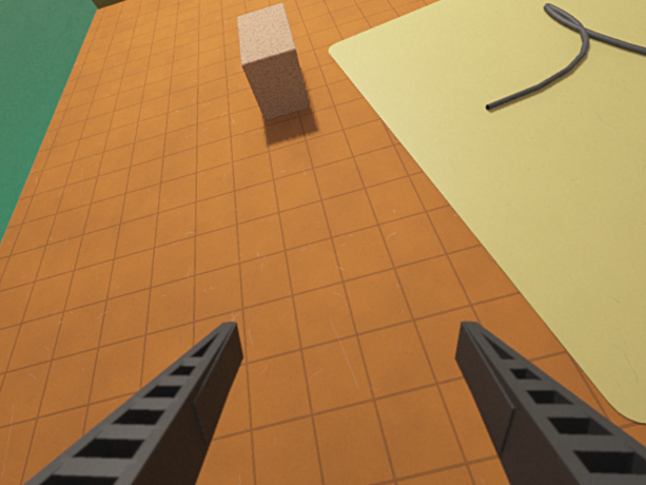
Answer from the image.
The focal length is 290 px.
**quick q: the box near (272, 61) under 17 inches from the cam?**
Yes.

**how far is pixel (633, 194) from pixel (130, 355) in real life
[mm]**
Roughly 349 millimeters in a straight line.

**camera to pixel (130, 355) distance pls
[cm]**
20 centimeters, roughly.

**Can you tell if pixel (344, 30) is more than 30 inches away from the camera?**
No.

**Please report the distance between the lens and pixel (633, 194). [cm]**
It's about 18 centimeters away.

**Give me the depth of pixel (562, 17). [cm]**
Somewhere near 27 centimeters.

